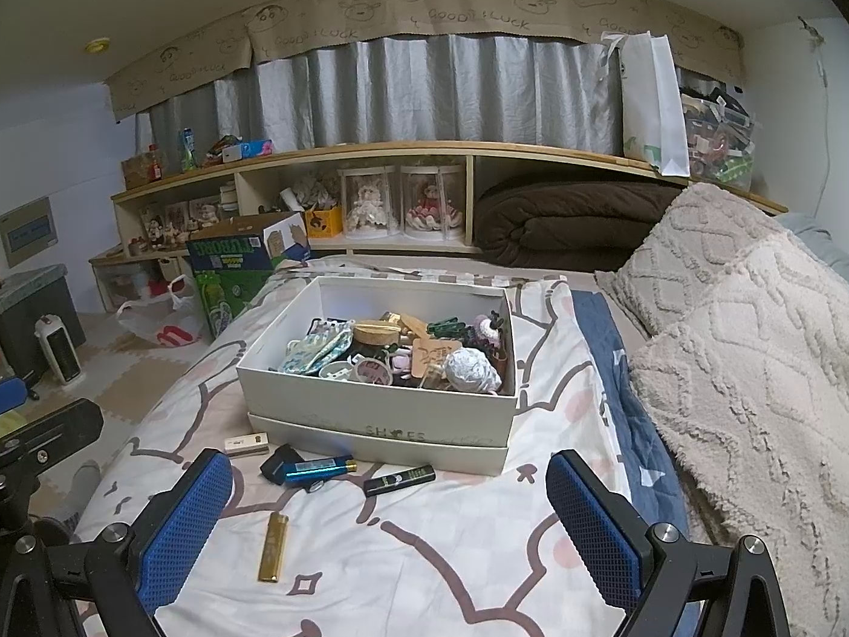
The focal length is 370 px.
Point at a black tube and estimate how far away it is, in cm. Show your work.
Location: (398, 480)
Endpoints: (363, 489), (435, 471)
Apparent size = √((435 - 363)² + (489 - 471)²) = 74 px
Real size ≈ 8.1 cm
Depth = focal length · real size / apparent size = 370 · 8.1 / 74 = 40.5 cm
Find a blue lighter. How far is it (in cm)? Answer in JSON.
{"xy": [320, 468], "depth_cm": 39.4}
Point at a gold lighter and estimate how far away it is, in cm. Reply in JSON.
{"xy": [273, 547], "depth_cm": 31.7}
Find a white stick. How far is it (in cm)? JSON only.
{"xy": [246, 444], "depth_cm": 41.9}
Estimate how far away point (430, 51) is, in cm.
94.2
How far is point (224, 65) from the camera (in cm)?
102.4
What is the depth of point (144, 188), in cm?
108.0
